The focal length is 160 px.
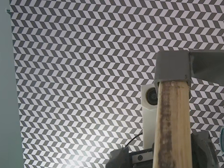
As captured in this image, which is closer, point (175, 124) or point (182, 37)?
point (175, 124)

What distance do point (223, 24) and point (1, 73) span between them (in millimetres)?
862

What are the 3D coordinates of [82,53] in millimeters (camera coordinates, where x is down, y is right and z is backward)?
(-110, -105, -692)

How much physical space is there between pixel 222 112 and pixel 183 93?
0.547 metres

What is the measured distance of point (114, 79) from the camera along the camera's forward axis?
0.654m

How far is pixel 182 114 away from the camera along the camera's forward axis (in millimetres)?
86

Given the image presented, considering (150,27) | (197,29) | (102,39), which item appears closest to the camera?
(197,29)

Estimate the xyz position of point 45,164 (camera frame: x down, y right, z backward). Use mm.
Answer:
(350, -290, -866)

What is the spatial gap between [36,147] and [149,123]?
2.587 feet

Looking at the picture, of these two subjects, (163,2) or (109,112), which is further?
(109,112)

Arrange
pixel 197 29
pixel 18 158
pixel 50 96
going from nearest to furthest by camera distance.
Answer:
1. pixel 197 29
2. pixel 50 96
3. pixel 18 158

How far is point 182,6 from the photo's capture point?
52.0cm

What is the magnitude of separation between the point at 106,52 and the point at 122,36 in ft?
0.278

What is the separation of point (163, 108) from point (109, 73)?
571mm

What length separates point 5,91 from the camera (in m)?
0.807

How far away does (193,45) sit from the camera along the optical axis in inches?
20.50

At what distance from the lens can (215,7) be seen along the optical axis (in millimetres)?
476

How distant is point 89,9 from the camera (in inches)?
25.69

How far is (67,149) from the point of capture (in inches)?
31.61

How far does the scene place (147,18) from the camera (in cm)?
57.4

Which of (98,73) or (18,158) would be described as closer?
(98,73)

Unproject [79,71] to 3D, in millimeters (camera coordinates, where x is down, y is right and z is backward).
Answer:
(-47, -117, -708)

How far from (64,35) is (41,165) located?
0.578 metres
